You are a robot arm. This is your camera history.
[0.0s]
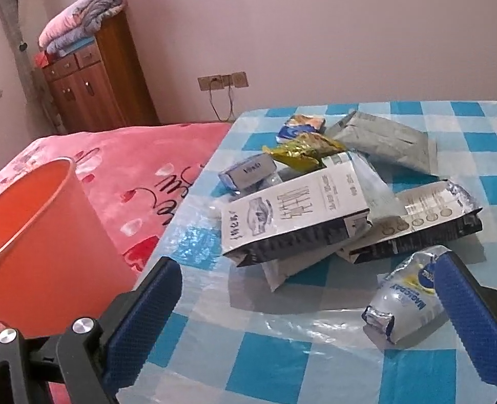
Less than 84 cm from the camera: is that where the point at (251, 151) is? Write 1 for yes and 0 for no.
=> 1
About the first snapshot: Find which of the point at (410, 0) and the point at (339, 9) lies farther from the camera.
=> point at (339, 9)
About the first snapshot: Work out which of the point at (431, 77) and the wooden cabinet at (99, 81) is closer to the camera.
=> point at (431, 77)
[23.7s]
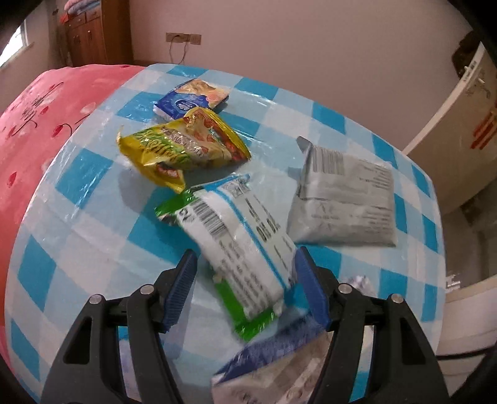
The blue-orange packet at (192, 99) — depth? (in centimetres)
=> 18.4
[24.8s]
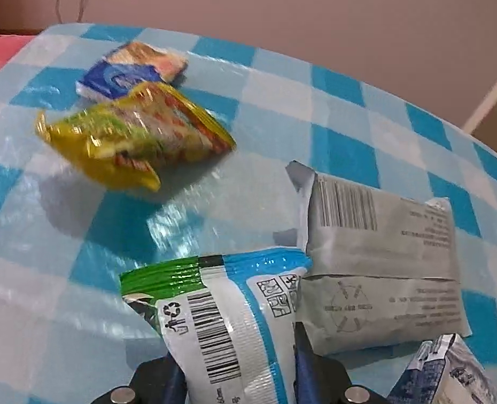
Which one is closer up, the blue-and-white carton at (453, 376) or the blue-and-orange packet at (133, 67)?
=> blue-and-white carton
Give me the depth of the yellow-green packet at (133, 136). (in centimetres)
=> 14.6
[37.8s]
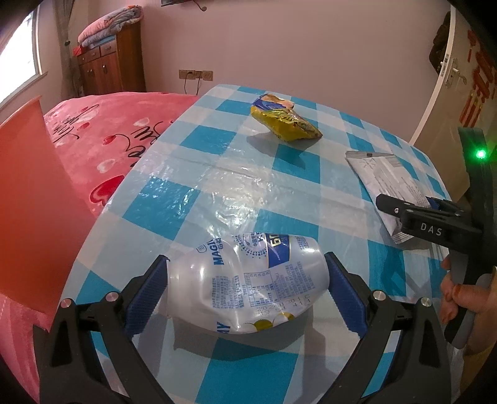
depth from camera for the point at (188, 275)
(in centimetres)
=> 9.6
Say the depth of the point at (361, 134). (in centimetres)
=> 30.8
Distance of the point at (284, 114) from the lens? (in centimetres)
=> 22.1
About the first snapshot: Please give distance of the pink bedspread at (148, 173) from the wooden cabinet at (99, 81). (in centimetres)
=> 147.7
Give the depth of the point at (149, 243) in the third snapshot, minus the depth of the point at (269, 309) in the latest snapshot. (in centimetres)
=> 6.7
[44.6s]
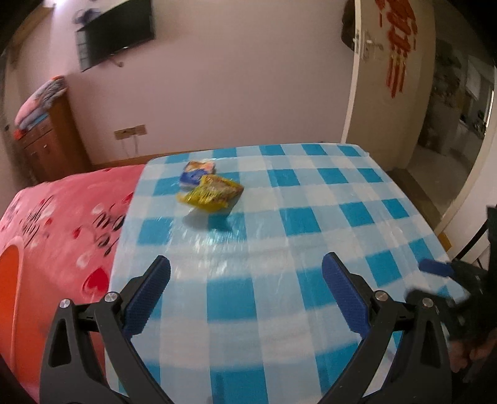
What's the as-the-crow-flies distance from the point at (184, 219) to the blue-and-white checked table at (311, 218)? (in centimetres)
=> 20.1
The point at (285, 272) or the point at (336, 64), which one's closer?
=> point at (285, 272)
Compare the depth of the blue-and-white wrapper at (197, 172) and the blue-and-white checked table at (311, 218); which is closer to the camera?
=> blue-and-white checked table
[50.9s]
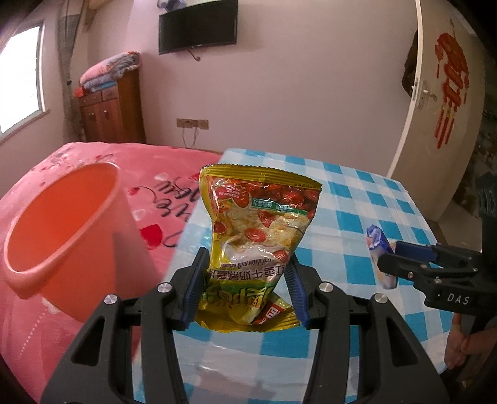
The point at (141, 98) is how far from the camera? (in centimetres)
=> 156.0
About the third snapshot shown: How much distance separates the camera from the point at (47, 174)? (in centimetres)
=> 16.3
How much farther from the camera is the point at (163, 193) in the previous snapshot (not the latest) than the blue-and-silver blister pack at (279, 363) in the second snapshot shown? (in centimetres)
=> 24.1
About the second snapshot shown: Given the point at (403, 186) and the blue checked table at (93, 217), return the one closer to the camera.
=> blue checked table at (93, 217)
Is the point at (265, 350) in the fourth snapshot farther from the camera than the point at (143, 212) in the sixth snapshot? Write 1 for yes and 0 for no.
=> 0
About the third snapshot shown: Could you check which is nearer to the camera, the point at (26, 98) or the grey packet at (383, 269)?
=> grey packet at (383, 269)
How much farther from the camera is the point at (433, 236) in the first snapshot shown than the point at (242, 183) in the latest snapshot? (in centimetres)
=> 14.2
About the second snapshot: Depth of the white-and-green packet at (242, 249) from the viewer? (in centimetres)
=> 10.7
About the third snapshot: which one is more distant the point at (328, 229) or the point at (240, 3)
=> point at (240, 3)
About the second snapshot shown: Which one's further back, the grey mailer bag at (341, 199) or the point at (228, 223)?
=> grey mailer bag at (341, 199)
